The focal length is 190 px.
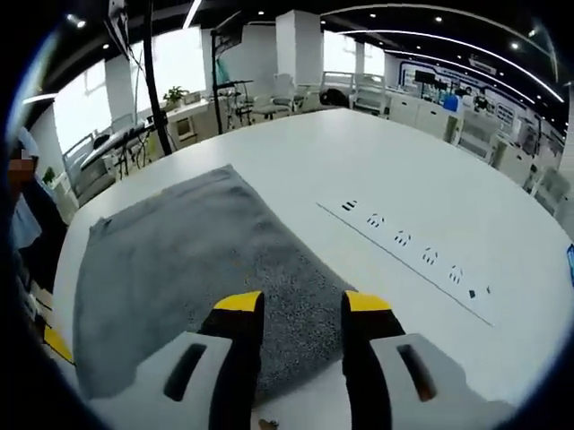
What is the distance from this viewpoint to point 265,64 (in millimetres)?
3650

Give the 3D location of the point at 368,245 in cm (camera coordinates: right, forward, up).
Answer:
(7.7, 19.6, -3.9)

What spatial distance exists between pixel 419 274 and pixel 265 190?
0.767ft

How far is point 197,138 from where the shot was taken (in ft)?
8.69

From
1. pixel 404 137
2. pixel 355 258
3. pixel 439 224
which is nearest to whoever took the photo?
pixel 355 258

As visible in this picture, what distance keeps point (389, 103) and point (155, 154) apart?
3.50 m

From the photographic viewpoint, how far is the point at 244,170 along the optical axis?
335mm

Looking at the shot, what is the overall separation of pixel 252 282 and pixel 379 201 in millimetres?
199

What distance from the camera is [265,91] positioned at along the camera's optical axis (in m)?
4.04

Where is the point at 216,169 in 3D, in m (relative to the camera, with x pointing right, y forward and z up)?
(-0.157, 0.344, 0.078)

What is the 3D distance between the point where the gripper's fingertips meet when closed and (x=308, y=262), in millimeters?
54

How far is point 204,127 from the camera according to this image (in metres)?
2.46

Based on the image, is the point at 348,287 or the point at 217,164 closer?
the point at 348,287

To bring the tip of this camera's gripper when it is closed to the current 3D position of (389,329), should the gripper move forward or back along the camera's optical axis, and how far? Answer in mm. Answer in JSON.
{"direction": "back", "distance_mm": 62}

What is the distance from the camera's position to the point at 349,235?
209 mm

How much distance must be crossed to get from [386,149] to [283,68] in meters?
4.33

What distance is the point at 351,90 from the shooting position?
2175 mm

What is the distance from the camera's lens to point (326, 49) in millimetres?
3713

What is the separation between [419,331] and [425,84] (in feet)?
19.76

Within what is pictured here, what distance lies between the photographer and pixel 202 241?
8.11 inches

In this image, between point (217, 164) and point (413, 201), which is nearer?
point (413, 201)

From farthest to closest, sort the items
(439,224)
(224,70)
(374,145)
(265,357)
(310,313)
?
(224,70) → (374,145) → (439,224) → (310,313) → (265,357)

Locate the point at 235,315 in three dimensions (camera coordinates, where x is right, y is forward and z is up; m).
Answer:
(-0.029, 0.077, -0.050)

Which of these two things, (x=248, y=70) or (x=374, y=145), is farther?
(x=248, y=70)

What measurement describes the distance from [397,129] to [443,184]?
356mm

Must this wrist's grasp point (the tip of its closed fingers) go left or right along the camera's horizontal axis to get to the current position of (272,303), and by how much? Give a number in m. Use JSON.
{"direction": "left", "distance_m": 0.033}

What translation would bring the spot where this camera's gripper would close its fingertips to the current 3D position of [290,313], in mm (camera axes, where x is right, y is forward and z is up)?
(-17, 14, -31)
